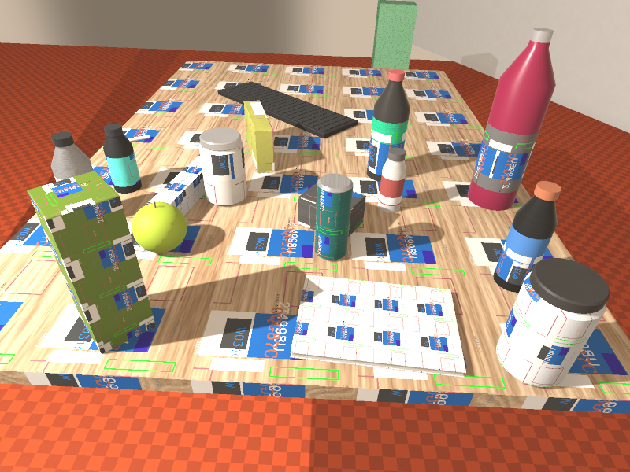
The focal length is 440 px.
whats closer to the camera the box at pixel (259, 137) or the keyboard at pixel (290, 109)
the box

How far is the bottle at pixel (392, 181) beyond point (59, 320) as seen from the camera? I need it in centimeters.
19.5 cm

What's the camera depth reading for point (95, 274)? I need it in centimeters.
48.3 cm

Of point (9, 348) and point (144, 457), which has the smaller depth?
point (9, 348)

